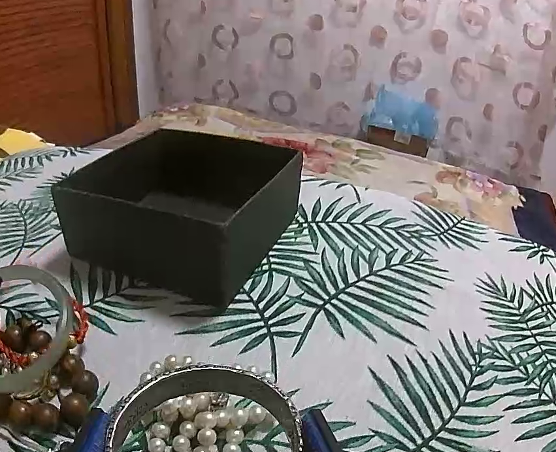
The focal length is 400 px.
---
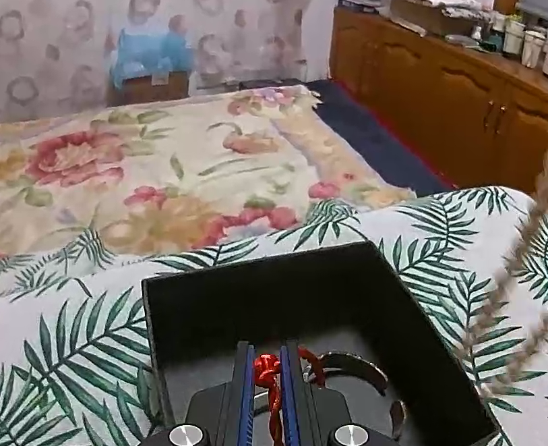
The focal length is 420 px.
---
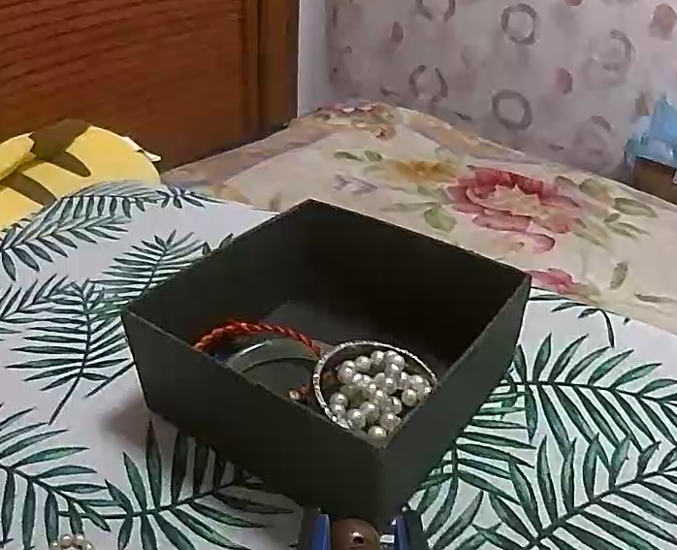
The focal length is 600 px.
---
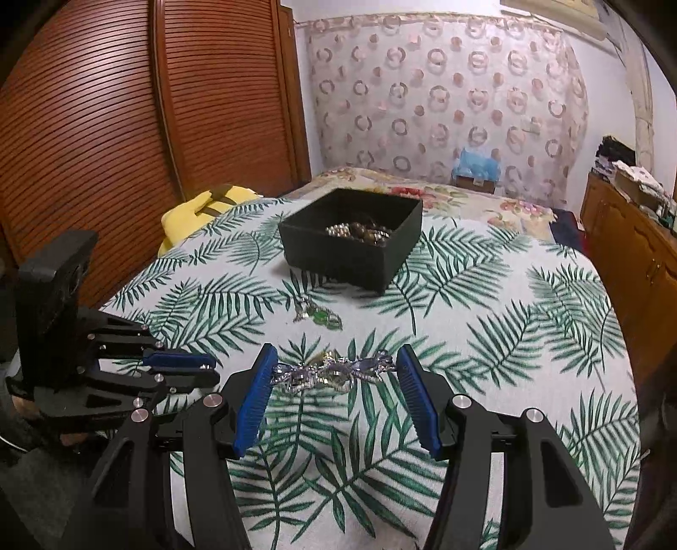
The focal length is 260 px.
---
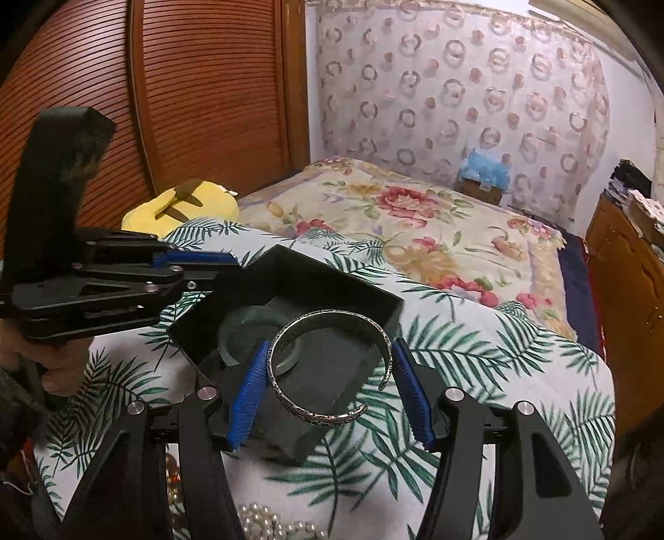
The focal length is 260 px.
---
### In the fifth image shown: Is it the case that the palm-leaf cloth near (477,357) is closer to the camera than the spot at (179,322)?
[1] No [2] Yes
1

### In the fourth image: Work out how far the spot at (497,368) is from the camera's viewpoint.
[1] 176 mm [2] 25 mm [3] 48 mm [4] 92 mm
1

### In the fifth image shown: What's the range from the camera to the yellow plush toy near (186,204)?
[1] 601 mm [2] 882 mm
1

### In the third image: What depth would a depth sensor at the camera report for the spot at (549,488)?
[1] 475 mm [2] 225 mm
2

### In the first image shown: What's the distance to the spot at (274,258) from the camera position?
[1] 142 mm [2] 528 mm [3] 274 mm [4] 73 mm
3

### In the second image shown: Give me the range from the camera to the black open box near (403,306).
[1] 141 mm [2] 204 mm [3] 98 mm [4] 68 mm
2

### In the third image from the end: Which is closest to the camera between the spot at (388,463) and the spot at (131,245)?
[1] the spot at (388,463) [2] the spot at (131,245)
1

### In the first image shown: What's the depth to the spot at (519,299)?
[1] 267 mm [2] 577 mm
1

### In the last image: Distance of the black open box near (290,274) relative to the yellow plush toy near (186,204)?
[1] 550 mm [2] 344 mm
1

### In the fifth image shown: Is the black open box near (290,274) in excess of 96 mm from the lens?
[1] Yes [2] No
1

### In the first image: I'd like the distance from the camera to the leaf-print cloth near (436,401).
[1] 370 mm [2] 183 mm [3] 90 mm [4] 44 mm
2

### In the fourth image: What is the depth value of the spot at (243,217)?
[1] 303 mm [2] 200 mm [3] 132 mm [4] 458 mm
4

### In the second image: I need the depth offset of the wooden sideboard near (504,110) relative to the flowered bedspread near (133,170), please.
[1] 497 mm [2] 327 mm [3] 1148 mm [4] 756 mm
2

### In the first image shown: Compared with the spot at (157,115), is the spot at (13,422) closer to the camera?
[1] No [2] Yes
2

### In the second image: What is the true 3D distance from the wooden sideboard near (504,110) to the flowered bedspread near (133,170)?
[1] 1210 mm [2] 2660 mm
1

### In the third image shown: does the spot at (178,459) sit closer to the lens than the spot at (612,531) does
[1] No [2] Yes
1

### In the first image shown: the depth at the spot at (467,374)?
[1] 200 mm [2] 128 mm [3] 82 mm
1

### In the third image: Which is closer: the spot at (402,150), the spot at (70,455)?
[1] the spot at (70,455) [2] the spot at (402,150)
1

